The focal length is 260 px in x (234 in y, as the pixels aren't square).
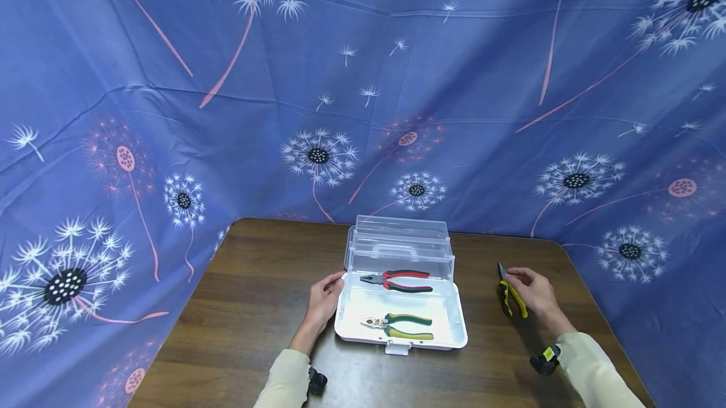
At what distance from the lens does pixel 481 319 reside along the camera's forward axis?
632 millimetres

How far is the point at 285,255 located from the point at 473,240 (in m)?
0.586

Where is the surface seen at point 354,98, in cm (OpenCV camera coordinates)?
(-0.3, -22.2, 49.8)

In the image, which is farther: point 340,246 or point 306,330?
point 340,246

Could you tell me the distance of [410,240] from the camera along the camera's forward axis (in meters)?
0.758

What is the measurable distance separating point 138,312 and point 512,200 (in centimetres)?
88.6

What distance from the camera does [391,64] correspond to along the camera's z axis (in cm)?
44.6

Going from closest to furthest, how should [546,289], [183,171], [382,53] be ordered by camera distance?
[382,53], [546,289], [183,171]

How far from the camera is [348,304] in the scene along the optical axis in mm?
640

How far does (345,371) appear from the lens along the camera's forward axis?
54.1cm

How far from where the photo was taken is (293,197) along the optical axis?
2.443 feet

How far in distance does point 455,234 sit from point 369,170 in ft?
1.383

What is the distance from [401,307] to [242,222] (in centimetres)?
56.8

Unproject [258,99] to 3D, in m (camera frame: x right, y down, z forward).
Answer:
(-0.185, -0.219, 0.497)

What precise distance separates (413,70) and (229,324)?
0.696 meters

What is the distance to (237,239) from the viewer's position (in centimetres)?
78.4

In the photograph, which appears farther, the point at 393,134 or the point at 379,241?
the point at 379,241

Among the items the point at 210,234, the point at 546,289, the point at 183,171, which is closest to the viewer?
the point at 546,289

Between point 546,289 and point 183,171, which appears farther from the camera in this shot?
point 183,171

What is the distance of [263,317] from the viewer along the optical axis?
612 mm

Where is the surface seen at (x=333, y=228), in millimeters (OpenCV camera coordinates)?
(-72, 84, 836)

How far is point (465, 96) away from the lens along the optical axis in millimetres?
478

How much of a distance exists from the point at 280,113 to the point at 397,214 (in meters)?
0.433
